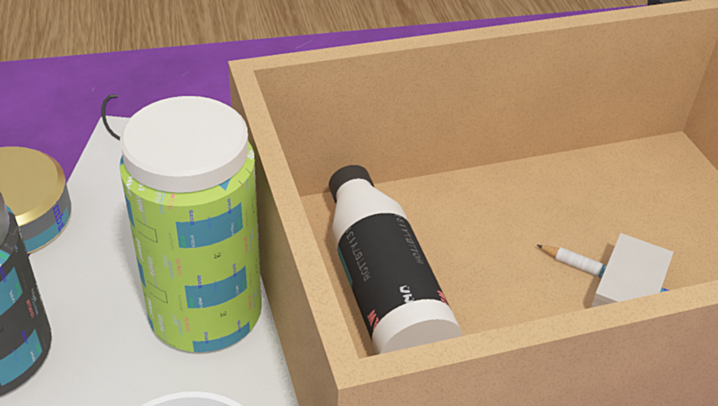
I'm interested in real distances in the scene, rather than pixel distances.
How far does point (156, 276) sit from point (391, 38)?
39.6 cm

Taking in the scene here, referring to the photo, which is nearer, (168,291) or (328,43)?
(168,291)

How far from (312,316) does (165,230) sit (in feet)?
0.330

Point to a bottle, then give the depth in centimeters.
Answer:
(386, 266), 53.3 centimeters

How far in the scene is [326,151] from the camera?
626 mm

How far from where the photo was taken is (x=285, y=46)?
0.796 meters

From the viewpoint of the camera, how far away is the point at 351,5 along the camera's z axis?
213.8 cm

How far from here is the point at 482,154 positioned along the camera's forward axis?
67.4 centimetres

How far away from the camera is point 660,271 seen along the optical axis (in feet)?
1.889

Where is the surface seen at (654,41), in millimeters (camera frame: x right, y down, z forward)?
(217, -119, 647)

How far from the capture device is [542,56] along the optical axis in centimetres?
62.4

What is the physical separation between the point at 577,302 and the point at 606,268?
3.0cm

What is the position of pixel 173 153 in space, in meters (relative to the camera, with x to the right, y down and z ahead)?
(-0.095, -0.025, 0.454)

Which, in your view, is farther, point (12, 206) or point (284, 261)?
point (12, 206)

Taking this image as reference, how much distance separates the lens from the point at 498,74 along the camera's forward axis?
0.624m

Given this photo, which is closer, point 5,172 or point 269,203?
point 269,203

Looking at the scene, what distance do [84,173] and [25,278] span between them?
0.601ft

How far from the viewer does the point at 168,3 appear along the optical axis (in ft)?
6.917
